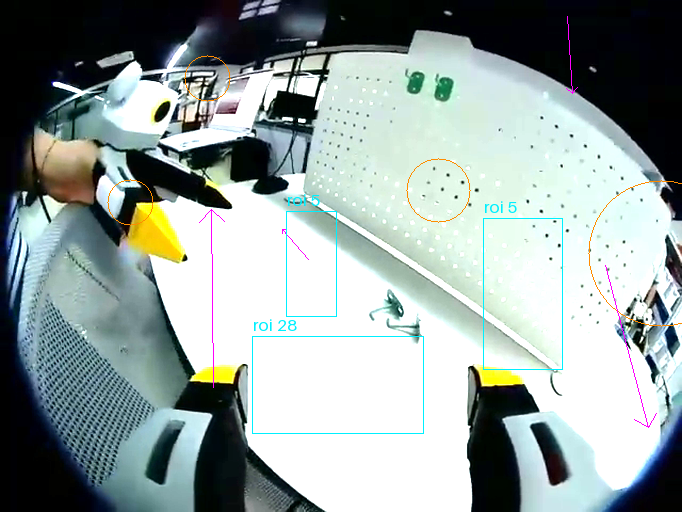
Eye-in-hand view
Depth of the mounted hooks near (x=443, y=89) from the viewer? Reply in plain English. The range from the camera to the mounted hooks near (x=443, y=89) is 25.5 cm.
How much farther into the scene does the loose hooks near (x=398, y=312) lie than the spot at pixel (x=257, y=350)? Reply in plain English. Subtracting the depth of the spot at pixel (x=257, y=350) from that of the loose hooks near (x=398, y=312) gives 9.3 cm.
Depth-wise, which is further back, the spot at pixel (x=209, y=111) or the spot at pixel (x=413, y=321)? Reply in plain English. As for the spot at pixel (x=209, y=111) and the spot at pixel (x=413, y=321), the farther away is the spot at pixel (x=209, y=111).
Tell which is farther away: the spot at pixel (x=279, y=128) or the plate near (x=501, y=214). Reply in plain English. Comparing the spot at pixel (x=279, y=128) with the plate near (x=501, y=214), the object at greater depth is the spot at pixel (x=279, y=128).
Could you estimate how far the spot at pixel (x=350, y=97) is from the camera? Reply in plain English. The estimated depth of the spot at pixel (x=350, y=97) from the camera is 36.2 cm.
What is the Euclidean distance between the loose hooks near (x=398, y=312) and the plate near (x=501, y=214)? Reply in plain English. A string stretched from the loose hooks near (x=398, y=312) to the plate near (x=501, y=214) would measure 21.1 cm.
